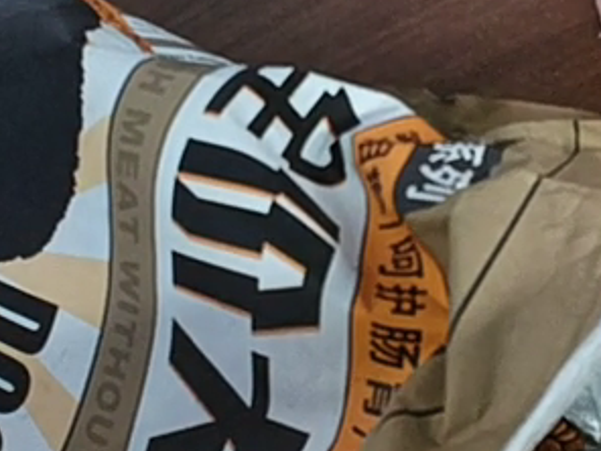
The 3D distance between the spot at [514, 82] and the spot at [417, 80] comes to 0.049m.
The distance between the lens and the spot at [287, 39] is 0.347m.
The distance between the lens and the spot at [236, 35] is 0.353m.
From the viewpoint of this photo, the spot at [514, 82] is 0.322m away.
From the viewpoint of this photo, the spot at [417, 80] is 0.330m away.
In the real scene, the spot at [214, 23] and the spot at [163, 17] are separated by 0.031m, point to point.
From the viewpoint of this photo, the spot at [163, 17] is 0.363m away.
